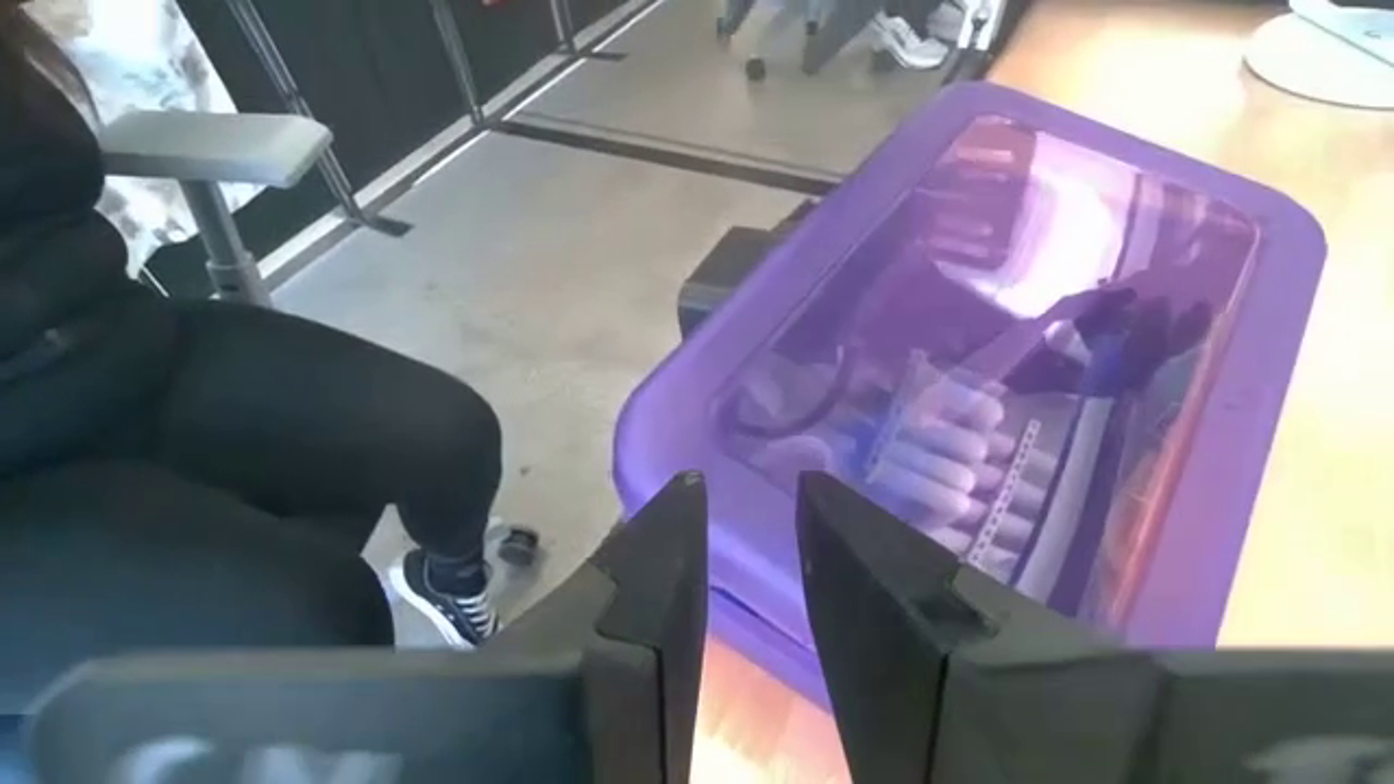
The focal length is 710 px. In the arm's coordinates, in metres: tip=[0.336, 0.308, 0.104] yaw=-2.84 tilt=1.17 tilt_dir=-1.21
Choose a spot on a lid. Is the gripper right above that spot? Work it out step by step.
Lid: at (1005, 238)
Going straight down, the gripper lands at: (795, 764)
Gap right in the picture ≈ 0.084 m
Gap up in the picture ≈ 0.135 m
Picture right, in the arm's axes = (cos(yaw), sin(yaw)) = (cos(-2.84), sin(-2.84)) = (-0.955, -0.297)
Picture up, in the arm's axes = (-sin(yaw), cos(yaw)) = (0.297, -0.955)
Move = gap right * picture right + gap up * picture up = 0.084 * (-0.955, -0.297) + 0.135 * (0.297, -0.955) = (-0.040, -0.154) m
New position = tip + move = (0.336, 0.308) + (-0.040, -0.154) = (0.296, 0.154) m
Length of the move = sqrt((-0.040)^2 + (-0.154)^2) = 0.159 m
Lined up (within 0.02 m)? 0.159 >= 0.02, so no
